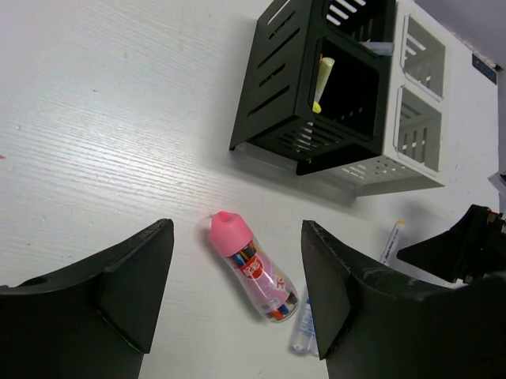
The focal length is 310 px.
[INFO] the white yellow-tipped pen camera distance (mm): 296
[INFO] depth of the cylinder (mm): 320
[INFO] the white yellow-tipped pen left-right offset (mm; count right as positive): +78
[INFO] the cylinder side relative to gripper (left/right): right
